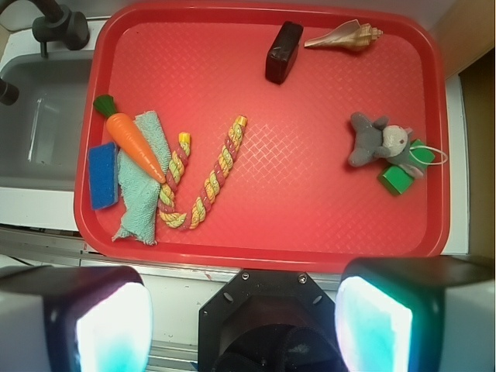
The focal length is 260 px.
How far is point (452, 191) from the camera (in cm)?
29.3
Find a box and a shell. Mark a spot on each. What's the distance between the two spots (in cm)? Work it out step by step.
Box: at (283, 52), depth ≈ 26.3 cm
Shell: at (345, 36), depth ≈ 28.3 cm
Difference in the image plane ≈ 8.3 cm
Depth difference = 28.3 − 26.3 = 2.0 cm
Distance = √(difference in the image plane² + depth difference²) = √(8.3² + 2.0²) = 8.5 cm
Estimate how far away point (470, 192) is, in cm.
29.2
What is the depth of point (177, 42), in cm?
30.7
